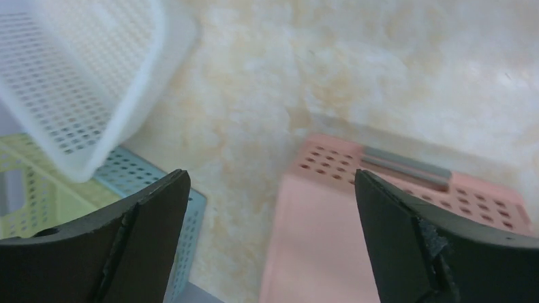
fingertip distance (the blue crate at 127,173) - 31.9 cm
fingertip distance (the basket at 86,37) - 42.3 cm
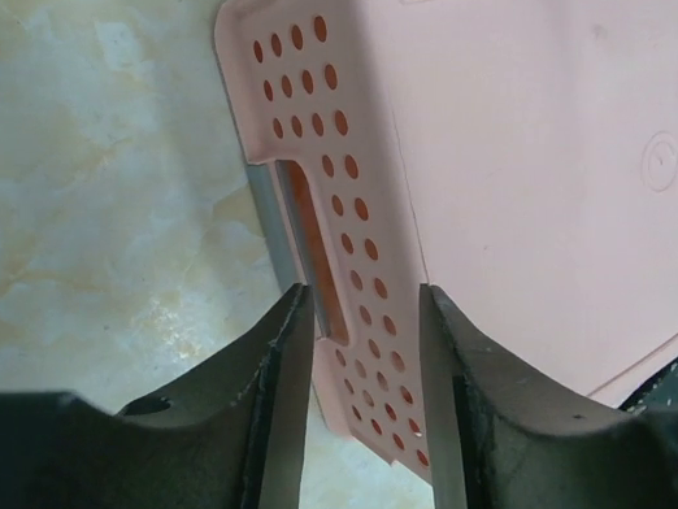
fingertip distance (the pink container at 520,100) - 8.9 cm
